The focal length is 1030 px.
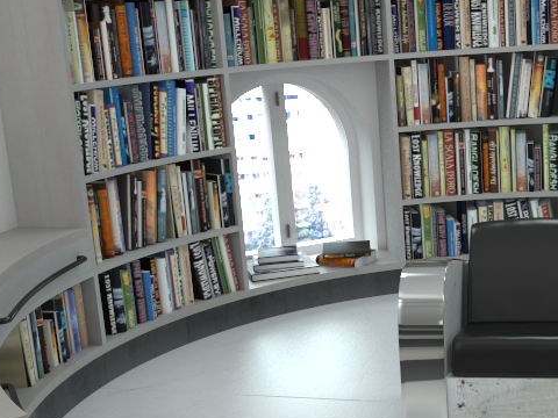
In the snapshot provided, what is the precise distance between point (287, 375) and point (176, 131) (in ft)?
4.24

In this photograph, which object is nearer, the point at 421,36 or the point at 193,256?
the point at 193,256

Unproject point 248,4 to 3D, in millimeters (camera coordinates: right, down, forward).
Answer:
(-146, -1014, 5212)

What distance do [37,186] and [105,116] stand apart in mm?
413

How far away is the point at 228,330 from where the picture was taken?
5174 mm

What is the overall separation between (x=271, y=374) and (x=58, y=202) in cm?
115

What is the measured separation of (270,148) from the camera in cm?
1415

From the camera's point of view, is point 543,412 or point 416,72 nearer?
point 543,412

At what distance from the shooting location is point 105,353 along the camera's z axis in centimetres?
453

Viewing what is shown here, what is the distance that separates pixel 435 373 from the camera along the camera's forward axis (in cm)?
331

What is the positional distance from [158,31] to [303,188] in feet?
65.3

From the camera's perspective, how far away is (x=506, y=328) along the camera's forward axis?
347 centimetres

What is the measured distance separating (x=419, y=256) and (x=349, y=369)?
1.31 metres

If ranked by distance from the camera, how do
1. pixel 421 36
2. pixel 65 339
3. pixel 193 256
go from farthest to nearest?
pixel 421 36, pixel 193 256, pixel 65 339

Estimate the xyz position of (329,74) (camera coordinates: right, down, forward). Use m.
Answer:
(0.28, -0.73, 5.66)

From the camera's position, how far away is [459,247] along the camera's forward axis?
557 cm

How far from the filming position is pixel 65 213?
4.46 m

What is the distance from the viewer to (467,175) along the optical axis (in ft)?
18.1

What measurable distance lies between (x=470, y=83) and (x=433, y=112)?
252mm

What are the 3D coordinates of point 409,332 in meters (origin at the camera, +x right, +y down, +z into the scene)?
(0.42, 0.40, 3.31)

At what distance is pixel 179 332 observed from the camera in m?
4.97

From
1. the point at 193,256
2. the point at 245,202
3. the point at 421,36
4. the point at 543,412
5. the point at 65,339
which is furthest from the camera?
the point at 245,202
